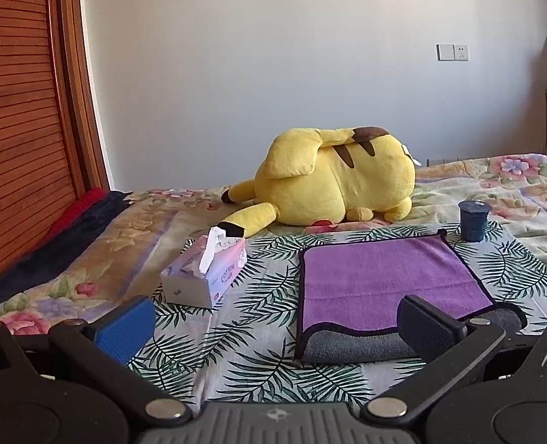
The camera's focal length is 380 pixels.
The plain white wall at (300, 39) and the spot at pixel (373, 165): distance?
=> 1.09m
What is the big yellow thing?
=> A plush toy
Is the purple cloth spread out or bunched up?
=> Spread out
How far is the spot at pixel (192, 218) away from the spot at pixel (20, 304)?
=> 0.51m
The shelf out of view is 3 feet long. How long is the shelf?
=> 3 feet
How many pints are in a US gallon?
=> There are 8 pints in a US gallon.
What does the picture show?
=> A gripper faces a leaf-patterned cloth holding a purple mat, a tissue box and a small dark cup, with a large yellow plush toy lying behind them by a plain wall.
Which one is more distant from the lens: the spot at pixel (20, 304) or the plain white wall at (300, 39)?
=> the plain white wall at (300, 39)
